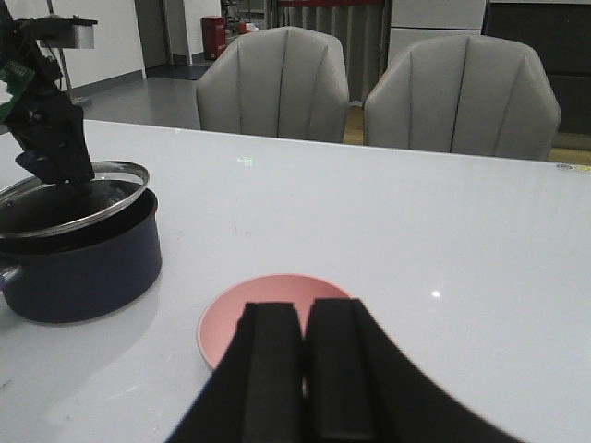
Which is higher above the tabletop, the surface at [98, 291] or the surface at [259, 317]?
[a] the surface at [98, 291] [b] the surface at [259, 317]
[b]
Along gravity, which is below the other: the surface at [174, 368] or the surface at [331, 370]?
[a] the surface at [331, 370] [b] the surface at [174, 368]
[b]
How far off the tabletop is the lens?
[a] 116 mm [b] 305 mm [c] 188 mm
[b]
